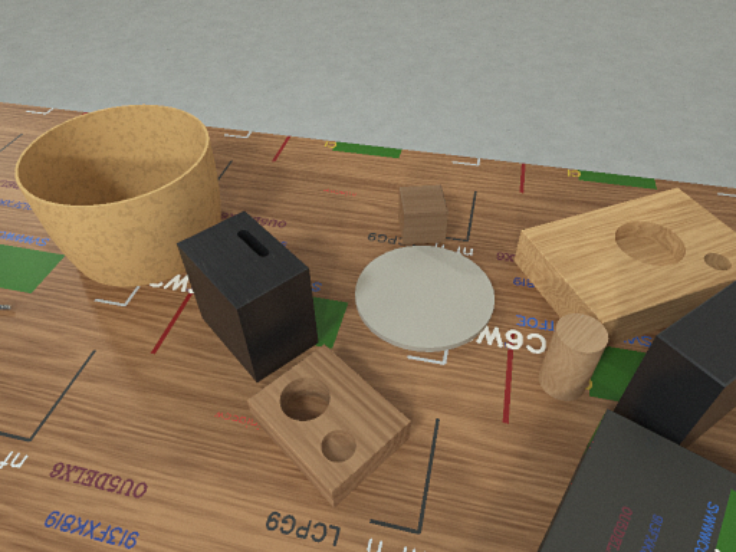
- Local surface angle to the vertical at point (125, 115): 1°
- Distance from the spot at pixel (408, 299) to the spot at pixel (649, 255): 157 mm
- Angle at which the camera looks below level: 45°
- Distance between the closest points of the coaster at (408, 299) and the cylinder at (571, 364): 40 mm
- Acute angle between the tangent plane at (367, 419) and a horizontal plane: 0°
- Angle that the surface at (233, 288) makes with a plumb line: 90°
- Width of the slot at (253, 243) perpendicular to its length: 6 mm
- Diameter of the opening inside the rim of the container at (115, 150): 111 mm
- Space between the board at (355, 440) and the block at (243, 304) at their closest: 14 mm
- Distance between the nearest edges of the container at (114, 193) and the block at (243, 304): 37 mm
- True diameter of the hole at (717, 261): 15 mm
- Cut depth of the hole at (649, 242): 14 mm
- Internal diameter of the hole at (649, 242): 41 mm
